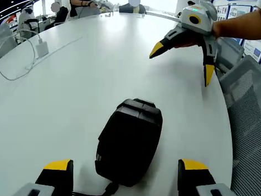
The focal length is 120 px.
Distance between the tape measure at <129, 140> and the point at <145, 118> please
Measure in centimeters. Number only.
2.1
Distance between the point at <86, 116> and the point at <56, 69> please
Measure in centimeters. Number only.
19.2
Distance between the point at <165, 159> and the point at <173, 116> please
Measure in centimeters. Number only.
8.3
